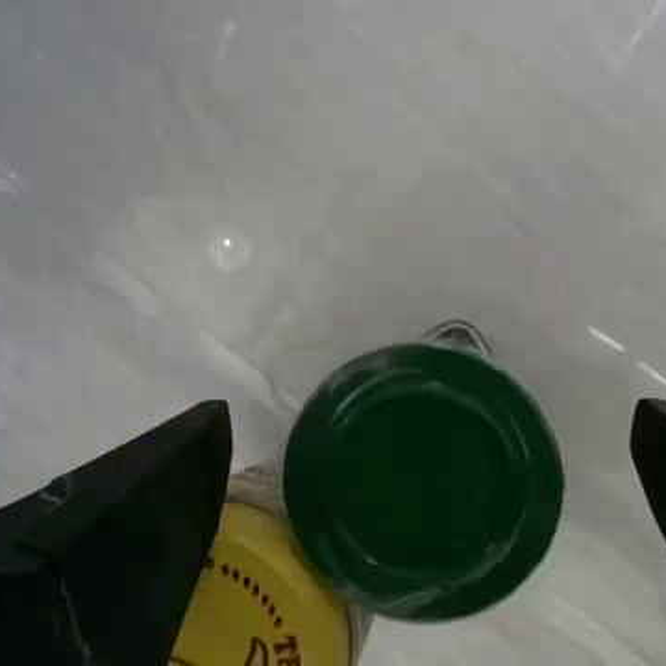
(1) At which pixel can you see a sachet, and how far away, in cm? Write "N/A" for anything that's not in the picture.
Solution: N/A
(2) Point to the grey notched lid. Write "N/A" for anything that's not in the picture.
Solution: N/A
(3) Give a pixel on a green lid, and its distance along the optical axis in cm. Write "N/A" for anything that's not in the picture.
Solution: (422, 476), 10 cm
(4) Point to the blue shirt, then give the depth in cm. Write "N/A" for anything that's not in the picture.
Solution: N/A
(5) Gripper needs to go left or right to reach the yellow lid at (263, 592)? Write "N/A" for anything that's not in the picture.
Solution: Left.
